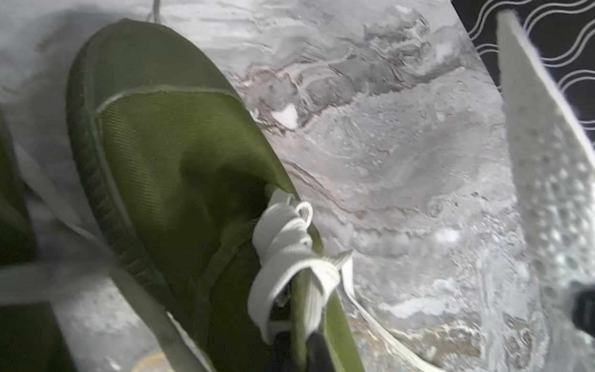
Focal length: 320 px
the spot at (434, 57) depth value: 33.8 centimeters
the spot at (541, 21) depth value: 36.8 centimeters
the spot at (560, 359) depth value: 32.2 centimeters
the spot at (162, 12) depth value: 20.5 centimeters
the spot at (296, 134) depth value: 23.5 centimeters
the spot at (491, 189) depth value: 33.2 centimeters
